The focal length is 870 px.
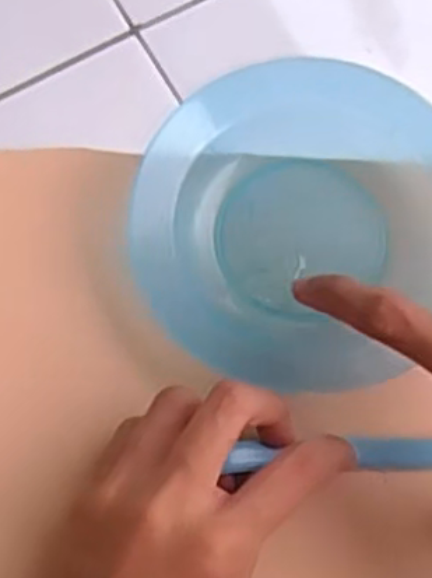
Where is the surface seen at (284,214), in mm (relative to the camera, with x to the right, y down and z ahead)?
(27, -29, 342)

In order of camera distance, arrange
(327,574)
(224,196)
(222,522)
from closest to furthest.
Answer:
(222,522)
(327,574)
(224,196)

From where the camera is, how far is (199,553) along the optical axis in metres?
0.256

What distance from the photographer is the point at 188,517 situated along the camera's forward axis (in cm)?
26.5

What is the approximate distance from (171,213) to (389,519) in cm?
13.9

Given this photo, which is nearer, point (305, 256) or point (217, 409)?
point (217, 409)

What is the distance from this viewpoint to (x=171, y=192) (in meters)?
0.334

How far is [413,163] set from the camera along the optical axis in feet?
1.109

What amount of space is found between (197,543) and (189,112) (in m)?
0.163

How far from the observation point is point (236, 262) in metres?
0.340

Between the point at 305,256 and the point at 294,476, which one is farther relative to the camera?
the point at 305,256

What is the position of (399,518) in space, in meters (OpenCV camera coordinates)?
(0.066, 0.083, 0.311)

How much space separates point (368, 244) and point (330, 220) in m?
0.017

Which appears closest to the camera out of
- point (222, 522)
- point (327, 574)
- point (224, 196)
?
point (222, 522)

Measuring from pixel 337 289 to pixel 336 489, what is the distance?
0.259 ft

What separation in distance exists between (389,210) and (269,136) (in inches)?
2.19

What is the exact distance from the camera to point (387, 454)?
0.314 meters

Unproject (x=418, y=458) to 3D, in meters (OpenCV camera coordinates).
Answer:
(0.073, 0.061, 0.313)

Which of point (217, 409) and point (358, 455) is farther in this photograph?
point (358, 455)

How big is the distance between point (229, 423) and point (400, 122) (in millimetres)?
139

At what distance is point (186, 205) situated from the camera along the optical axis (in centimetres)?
33.6

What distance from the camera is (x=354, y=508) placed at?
31.2 centimetres

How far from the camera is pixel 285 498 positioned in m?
0.272
